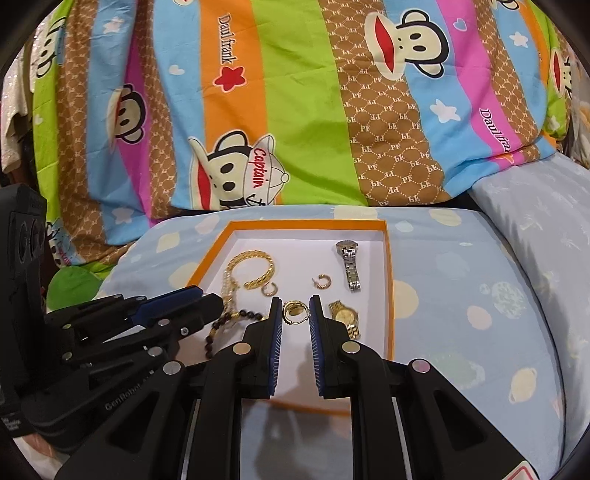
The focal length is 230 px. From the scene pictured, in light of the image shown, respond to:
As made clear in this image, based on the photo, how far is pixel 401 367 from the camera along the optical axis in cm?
7.0

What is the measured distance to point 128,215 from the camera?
50.7 cm

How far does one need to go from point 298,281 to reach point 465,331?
18.1 cm

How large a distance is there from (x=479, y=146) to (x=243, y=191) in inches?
17.99

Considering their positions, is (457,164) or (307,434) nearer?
(307,434)

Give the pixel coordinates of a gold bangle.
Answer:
(254, 271)

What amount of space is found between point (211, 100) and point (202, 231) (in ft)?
0.908

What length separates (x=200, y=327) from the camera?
12.3cm

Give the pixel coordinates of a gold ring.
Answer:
(295, 311)

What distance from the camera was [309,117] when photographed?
0.361 meters

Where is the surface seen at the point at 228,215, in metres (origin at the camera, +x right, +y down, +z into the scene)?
(-0.115, -0.055, 0.371)

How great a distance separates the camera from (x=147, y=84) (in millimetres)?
406

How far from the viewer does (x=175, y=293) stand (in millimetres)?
144

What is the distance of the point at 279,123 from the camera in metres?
0.377

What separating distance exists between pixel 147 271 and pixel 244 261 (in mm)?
173

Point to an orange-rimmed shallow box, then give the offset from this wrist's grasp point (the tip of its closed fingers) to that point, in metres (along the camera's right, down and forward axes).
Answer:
(389, 280), offset (0.084, -0.007, 0.065)

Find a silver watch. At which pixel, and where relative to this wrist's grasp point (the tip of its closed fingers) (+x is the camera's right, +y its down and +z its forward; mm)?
(350, 264), offset (56, -19, 110)

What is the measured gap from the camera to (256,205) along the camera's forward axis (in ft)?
1.339

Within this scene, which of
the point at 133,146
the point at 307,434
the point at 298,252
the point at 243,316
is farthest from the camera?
the point at 133,146

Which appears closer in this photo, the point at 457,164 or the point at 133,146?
the point at 457,164

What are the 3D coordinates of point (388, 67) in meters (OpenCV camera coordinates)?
(0.184, -0.361, 0.322)

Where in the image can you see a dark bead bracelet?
[236,319]

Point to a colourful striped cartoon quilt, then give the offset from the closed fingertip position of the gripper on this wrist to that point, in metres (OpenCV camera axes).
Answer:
(295, 110), offset (-0.003, -0.289, 0.237)
